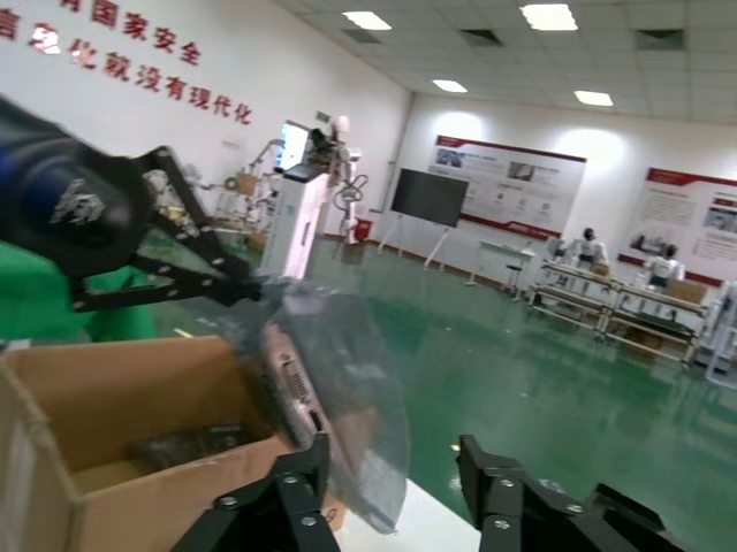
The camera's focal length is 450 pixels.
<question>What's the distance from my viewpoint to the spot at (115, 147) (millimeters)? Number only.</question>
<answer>5255</answer>
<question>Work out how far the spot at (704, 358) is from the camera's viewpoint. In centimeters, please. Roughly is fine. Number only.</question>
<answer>502</answer>
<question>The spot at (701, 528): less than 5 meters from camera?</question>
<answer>yep</answer>
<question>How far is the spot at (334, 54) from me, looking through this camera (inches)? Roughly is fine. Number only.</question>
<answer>263</answer>
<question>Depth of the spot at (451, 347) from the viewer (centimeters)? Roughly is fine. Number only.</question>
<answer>390</answer>
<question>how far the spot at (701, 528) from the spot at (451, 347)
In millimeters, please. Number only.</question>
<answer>2062</answer>
